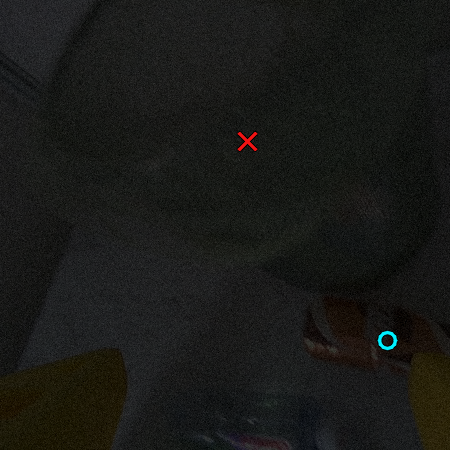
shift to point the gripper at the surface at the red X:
0.009 m left; 0.041 m up
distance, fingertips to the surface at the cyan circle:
0.231 m
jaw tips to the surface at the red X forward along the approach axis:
0.083 m
